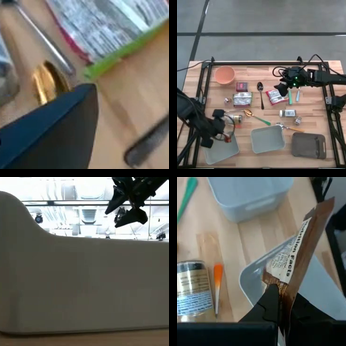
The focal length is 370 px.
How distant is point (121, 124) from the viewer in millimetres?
358

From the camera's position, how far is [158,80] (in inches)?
13.85

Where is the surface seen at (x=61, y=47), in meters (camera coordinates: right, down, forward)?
(-0.023, -0.040, 0.426)

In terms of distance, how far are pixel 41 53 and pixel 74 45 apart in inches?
2.85

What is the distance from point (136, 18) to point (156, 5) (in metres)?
0.02

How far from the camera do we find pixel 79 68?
404 mm

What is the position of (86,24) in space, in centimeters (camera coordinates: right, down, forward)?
(0.3, -5.8, 37.4)

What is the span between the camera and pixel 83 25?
1.233ft

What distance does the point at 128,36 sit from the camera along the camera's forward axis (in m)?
0.35

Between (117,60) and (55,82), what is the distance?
6.4 cm

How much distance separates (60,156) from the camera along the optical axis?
89 millimetres

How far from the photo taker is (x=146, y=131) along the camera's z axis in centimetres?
34.1

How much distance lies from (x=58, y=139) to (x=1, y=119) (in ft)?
1.18

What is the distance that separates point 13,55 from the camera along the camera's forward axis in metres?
0.46

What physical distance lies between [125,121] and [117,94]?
0.093 ft

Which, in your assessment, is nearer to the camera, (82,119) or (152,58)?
(82,119)

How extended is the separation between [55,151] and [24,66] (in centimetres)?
36.6

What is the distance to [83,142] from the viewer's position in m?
0.10

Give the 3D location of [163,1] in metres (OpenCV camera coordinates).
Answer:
(0.074, -0.078, 0.347)
